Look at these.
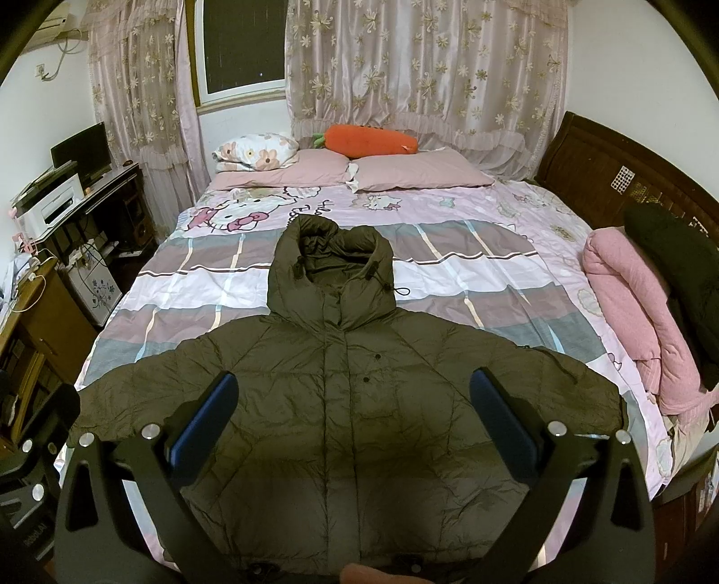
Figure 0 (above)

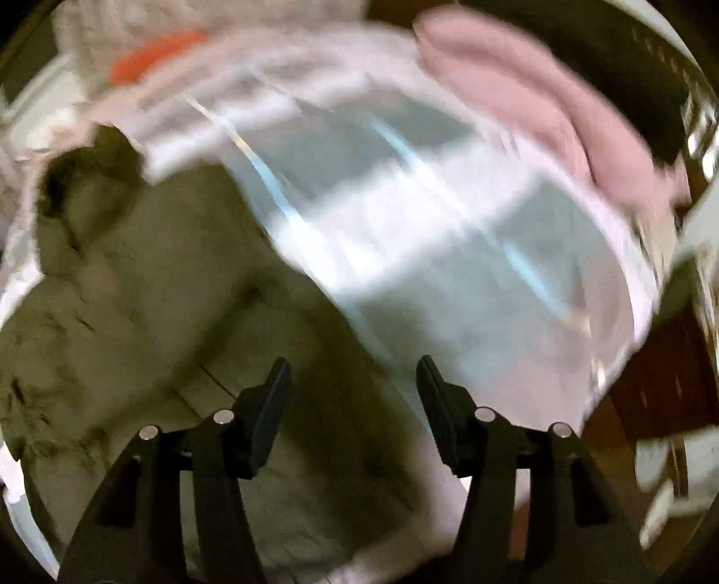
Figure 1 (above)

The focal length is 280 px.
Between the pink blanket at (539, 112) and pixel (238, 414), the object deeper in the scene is the pink blanket at (539, 112).
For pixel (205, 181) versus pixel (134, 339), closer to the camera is pixel (134, 339).
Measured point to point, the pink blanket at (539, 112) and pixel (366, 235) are 54.4 centimetres apart.
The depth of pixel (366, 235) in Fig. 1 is 29.5 centimetres.
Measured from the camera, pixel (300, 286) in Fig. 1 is 24.3 centimetres away.
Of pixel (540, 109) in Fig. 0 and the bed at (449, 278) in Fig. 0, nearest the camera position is the bed at (449, 278) in Fig. 0.
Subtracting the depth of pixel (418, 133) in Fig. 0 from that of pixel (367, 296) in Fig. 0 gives -77.9 centimetres.
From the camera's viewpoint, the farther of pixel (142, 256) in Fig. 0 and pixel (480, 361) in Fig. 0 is pixel (142, 256) in Fig. 0.
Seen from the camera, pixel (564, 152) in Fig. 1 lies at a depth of 40.0 centimetres.
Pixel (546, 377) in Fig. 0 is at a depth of 43.5 centimetres.
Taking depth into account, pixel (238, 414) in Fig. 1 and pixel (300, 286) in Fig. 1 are 17.2 centimetres apart.
